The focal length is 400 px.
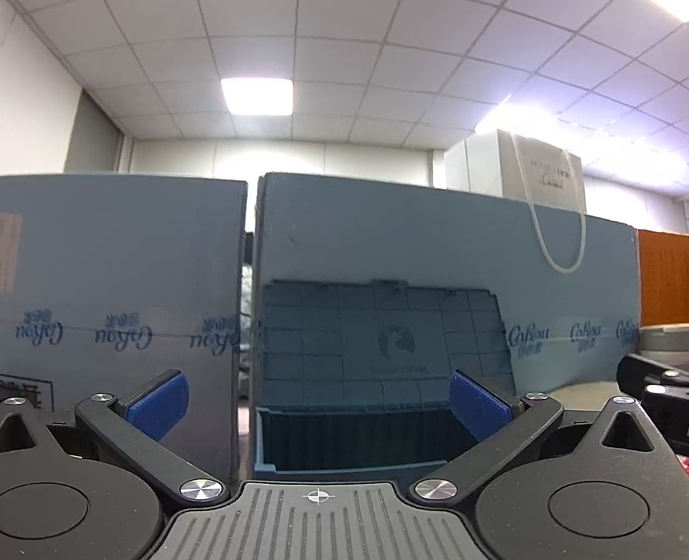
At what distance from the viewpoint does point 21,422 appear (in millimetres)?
69

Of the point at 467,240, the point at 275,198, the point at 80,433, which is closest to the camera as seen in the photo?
the point at 80,433

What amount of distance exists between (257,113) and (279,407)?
3890 mm

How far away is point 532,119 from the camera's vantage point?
3.446 m

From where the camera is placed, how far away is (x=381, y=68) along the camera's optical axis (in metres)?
2.857

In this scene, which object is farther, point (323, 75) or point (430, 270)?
point (323, 75)

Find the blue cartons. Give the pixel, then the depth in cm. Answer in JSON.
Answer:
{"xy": [67, 291], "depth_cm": 29.0}

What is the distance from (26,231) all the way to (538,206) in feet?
1.641

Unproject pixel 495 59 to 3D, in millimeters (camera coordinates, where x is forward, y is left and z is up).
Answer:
(2553, -1167, 1658)

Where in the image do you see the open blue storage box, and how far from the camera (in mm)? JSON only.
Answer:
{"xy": [352, 447], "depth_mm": 271}

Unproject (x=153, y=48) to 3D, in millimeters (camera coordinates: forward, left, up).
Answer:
(2427, 1435, 1777)

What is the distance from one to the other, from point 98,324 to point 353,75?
10.479 feet

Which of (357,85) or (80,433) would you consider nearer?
(80,433)

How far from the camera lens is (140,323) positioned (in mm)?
308

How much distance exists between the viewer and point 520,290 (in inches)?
14.27

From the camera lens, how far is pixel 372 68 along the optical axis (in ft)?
9.374

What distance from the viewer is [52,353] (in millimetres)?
284

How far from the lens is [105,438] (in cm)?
7.1

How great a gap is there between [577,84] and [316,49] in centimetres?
217.9
